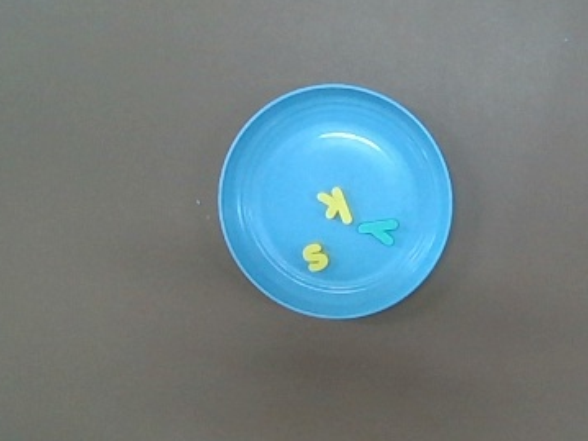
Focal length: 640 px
Camera-to-blue plate @ 336,202 range? Round it. Say it as you would aloud.
=> fifty-five centimetres
what's the real distance the blue plate @ 336,202 to point 508,302
Round it. Say it as you would aloud.
=> eighteen centimetres
What is the Euclidean distance between point 441,22 and point 334,436? Round it. Say it as you would aloud.
=> thirty-eight centimetres
What depth would a depth sensor at the camera report for point 108,50? Round it. Say it as you would aloud.
=> fifty-eight centimetres
